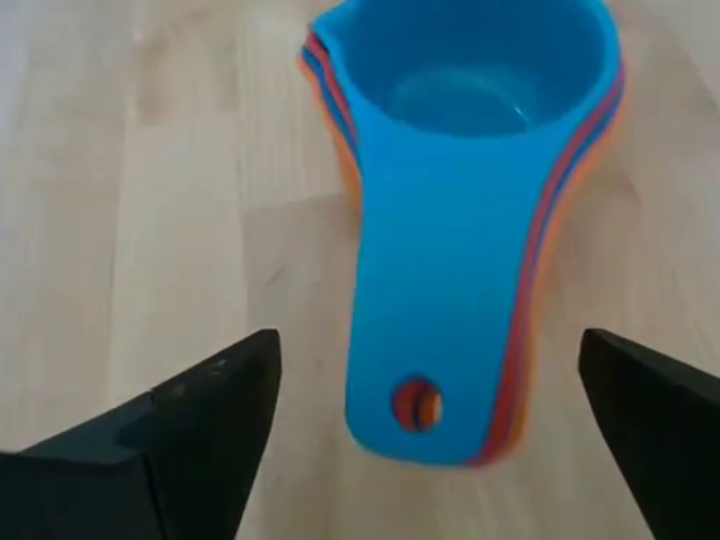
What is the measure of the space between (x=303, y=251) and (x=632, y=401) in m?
0.12

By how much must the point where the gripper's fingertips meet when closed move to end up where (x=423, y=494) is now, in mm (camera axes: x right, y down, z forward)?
(2, 43, 27)

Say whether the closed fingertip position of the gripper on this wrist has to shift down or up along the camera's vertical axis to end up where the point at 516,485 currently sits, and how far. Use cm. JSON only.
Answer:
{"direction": "down", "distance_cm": 4.1}

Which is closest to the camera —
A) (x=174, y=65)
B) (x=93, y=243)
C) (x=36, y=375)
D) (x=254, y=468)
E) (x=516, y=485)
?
(x=254, y=468)

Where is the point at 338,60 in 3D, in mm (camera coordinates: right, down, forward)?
(-6, -55, 129)

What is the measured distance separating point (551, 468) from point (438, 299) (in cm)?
7.0

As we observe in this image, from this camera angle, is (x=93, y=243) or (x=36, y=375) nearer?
(x=36, y=375)

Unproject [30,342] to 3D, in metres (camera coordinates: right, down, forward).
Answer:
(-0.110, 0.024, 0.167)

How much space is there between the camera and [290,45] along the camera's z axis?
0.715ft

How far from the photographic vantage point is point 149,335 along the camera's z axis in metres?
0.17

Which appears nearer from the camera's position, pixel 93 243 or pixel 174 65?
pixel 93 243

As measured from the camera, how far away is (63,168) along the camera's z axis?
0.20 meters

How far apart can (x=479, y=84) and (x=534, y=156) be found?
5.4cm

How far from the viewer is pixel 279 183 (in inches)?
7.34

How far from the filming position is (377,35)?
0.460 feet

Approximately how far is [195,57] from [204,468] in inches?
7.80

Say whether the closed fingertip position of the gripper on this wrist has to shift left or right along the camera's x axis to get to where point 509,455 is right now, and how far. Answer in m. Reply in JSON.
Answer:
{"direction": "right", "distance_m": 0.027}

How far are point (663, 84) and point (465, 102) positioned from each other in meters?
0.10

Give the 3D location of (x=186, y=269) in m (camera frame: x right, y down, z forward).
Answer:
(-0.061, 0.000, 0.174)

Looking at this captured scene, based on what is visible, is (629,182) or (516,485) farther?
(629,182)

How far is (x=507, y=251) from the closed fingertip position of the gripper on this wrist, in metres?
0.03

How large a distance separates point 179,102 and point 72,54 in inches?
2.53

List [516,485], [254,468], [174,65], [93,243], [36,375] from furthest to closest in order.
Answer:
[174,65] > [93,243] > [36,375] > [516,485] > [254,468]

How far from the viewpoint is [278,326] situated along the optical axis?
0.16 meters

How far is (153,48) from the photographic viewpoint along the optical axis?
22.5cm

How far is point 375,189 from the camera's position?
0.11 meters

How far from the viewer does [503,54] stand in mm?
150
